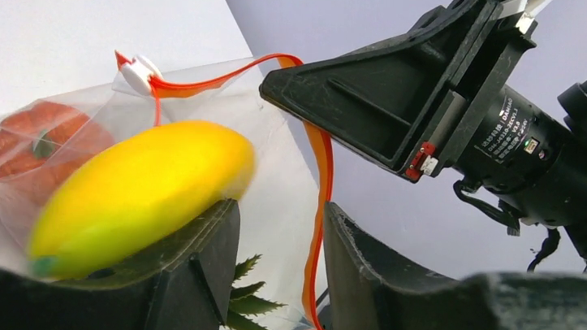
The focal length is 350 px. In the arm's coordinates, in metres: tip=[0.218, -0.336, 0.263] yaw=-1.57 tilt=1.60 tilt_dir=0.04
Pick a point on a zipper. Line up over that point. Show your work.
Zipper: pixel (323, 171)
Where the gripper would land: (39, 327)
Error right in the picture ~ 0.044 m
Error up in the picture ~ 0.053 m
Picture right, in the arm's axes = (cos(yaw), sin(yaw)) = (cos(-1.57), sin(-1.57)) = (0.001, -1.000)
Picture up, in the arm's axes = (-sin(yaw), cos(yaw)) = (1.000, 0.001)
Move = error right * picture right + error up * picture up = 0.044 * (0.001, -1.000) + 0.053 * (1.000, 0.001) = (0.053, -0.044) m
New position = tip + move = (0.218, -0.336) + (0.053, -0.044) = (0.271, -0.380) m
Distance to move = sqrt(0.053**2 + (-0.044)**2) = 0.069 m
Lined up before the move (within 0.02 m)? 0.069 >= 0.02, so no
